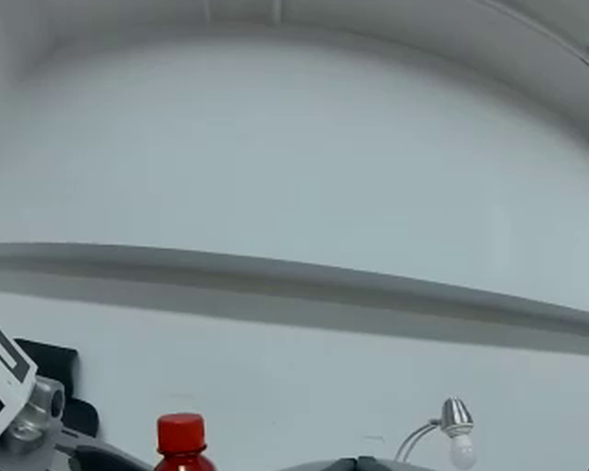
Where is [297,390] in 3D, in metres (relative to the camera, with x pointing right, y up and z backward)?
(-0.007, -0.473, -0.774)

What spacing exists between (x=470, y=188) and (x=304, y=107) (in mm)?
768

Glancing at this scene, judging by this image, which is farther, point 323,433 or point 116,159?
point 116,159

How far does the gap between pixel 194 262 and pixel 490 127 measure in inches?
60.75

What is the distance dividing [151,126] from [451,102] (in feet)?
4.683

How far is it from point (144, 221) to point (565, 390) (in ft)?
5.947

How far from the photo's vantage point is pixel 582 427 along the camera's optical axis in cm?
61.8

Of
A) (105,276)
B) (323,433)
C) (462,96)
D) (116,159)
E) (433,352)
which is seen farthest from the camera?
(462,96)

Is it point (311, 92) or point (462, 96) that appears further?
point (462, 96)

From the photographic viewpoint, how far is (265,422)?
28.60 inches

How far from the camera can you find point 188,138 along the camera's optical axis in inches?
44.17

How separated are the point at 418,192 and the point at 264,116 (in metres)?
0.684

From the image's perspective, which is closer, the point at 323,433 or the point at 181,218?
the point at 323,433

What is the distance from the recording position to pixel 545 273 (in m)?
0.842

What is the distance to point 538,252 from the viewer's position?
0.890 meters

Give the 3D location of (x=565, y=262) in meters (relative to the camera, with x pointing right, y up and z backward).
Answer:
(1.170, -0.032, -0.879)

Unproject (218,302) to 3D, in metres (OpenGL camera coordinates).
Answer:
(-0.260, -0.214, -0.925)

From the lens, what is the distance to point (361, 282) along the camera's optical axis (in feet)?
2.922

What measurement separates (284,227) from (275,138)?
40.8 cm

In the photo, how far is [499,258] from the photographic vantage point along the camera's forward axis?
0.863 metres

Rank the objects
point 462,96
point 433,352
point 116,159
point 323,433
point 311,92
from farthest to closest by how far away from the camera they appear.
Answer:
point 462,96 → point 311,92 → point 116,159 → point 433,352 → point 323,433

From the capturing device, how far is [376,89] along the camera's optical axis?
52.77 inches

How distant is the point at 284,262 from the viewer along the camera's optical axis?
0.840 metres
